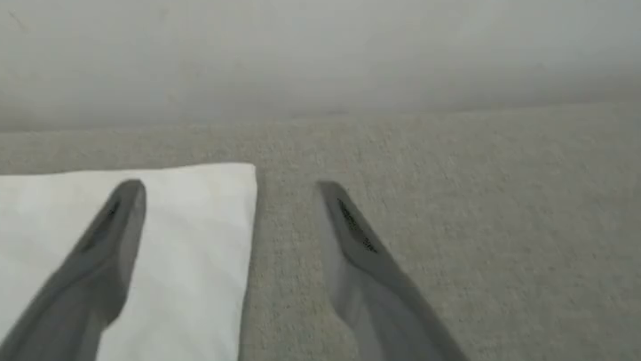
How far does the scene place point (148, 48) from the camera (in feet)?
0.975

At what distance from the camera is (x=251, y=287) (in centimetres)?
15.7

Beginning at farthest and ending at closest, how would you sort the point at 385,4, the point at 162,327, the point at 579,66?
the point at 579,66, the point at 385,4, the point at 162,327

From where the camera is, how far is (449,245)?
0.177 m

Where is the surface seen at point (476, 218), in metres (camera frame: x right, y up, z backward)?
(0.060, -0.015, -0.187)

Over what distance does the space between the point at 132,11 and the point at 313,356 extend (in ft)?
0.802

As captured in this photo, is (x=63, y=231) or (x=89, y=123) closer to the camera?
(x=63, y=231)

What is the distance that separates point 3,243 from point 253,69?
0.216m

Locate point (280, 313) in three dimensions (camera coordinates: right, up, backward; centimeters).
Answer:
(-1.4, -4.5, -15.1)

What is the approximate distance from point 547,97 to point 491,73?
0.065 meters

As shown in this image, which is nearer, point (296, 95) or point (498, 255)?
point (498, 255)

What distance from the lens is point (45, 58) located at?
0.288 m

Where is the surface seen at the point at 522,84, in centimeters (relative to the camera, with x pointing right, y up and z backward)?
(15.8, 7.7, -38.2)

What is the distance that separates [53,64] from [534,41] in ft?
1.163

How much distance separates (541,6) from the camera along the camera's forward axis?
323 millimetres

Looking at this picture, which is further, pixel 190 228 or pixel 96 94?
pixel 96 94

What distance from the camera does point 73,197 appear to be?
0.604ft

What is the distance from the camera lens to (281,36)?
30.9 centimetres

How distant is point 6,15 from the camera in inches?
10.05

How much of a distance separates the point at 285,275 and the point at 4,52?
0.903ft

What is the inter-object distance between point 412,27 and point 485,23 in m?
0.051

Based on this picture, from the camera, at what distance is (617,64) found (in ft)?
1.248

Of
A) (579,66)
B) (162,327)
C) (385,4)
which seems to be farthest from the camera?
(579,66)
